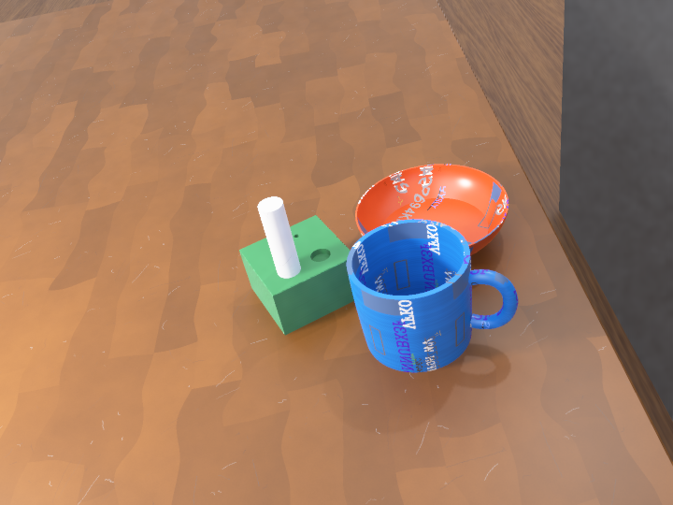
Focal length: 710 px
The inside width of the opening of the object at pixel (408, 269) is 77 millimetres.
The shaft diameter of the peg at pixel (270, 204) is 19 millimetres.
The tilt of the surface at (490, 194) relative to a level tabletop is 57 degrees.
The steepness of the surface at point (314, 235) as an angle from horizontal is 0 degrees.
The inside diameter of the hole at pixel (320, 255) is 16 millimetres.
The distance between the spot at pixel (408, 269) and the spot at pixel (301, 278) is 82 millimetres.
